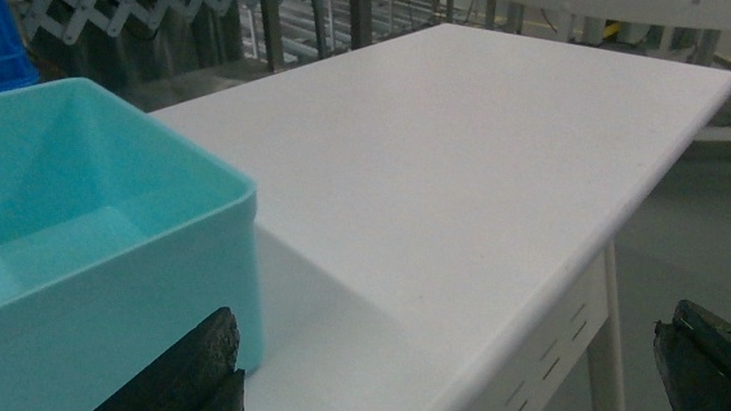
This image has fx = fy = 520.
Q1. Quick one: lateral offset from the jaws to the blue box seen at (120, 228)?
A1. 22.2 cm left

Q2. Looking down the gripper's axis, how far ahead of the tips is the blue box seen at (120, 228)?
A2. 24.4 cm

